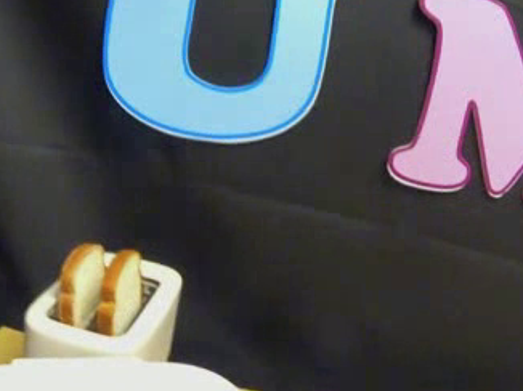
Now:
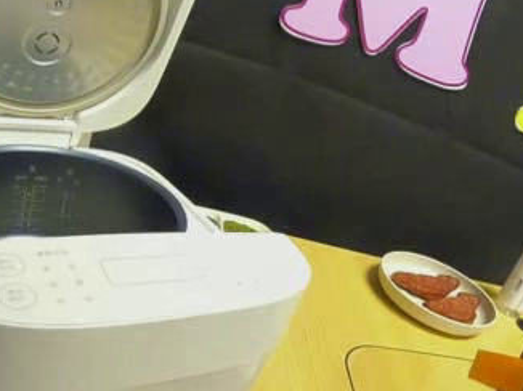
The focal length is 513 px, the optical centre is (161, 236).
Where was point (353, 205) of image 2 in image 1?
[479, 368]
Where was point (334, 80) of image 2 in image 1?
[455, 234]
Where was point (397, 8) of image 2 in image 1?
[522, 134]
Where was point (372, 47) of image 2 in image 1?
[497, 187]
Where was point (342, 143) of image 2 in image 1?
[467, 302]
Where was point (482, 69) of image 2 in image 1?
out of view
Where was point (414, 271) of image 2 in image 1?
out of view
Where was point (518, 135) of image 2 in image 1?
out of view
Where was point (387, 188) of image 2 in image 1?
[516, 345]
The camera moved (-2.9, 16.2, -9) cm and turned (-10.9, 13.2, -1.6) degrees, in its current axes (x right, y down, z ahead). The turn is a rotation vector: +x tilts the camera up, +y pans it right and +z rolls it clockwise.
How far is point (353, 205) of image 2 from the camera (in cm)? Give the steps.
Same point in image 1: (479, 368)
Lens distortion: too large to triangulate
Depth ≈ 85.6 cm
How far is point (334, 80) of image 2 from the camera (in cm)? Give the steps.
Same point in image 1: (455, 234)
Lens distortion: too large to triangulate
Depth ≈ 75.3 cm
